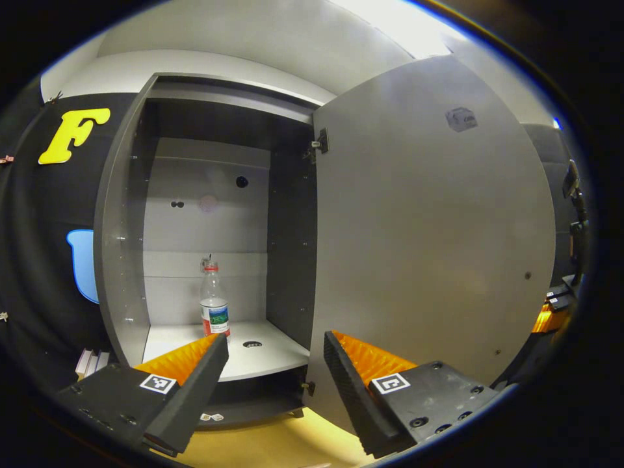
depth of the bottle near (x=214, y=302)
Tell me briefly.
Answer:
Seen from the camera, the bottle near (x=214, y=302) lies at a depth of 38.2 cm.
What depth does the camera see the point at (x=160, y=353) at? Tell me briefly.
Answer:
The point at (x=160, y=353) lies at roughly 29.1 cm from the camera.
quick q: the point at (x=368, y=136) under 40 cm from the cam? Yes or no?
Answer:
Yes.
How far does the camera sit from the point at (x=218, y=193)? Tell me briefly.
Answer:
The camera sees the point at (x=218, y=193) at a depth of 54.6 cm.
